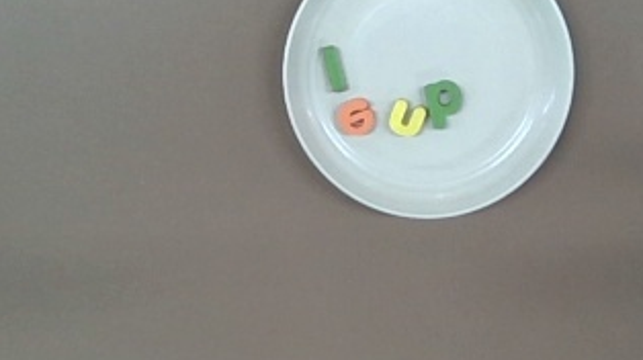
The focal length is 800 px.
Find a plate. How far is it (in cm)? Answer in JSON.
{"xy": [439, 21], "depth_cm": 54.8}
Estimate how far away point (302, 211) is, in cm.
59.4
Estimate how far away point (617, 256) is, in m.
0.60
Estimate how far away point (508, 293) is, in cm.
60.7
